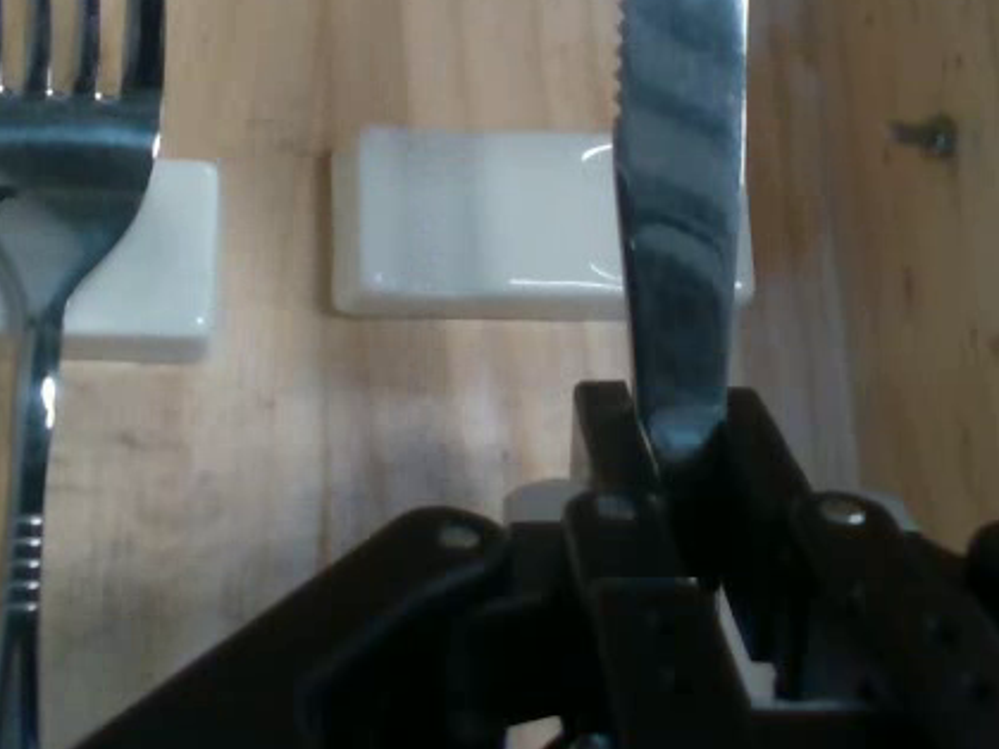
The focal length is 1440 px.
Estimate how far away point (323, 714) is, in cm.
11.3
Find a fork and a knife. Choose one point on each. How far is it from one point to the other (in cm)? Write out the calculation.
Fork: pixel (53, 211), depth ≈ 23.7 cm
Knife: pixel (690, 115), depth ≈ 16.3 cm
Gap across the image ≈ 9.0 cm
Depth gap = 23.7 - 16.3 = 7.4 cm
Total distance = √(gap across the image² + depth gap²) = √(9.0² + 7.4²) = 11.7 cm
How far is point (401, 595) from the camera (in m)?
0.126
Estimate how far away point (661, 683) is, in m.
0.105
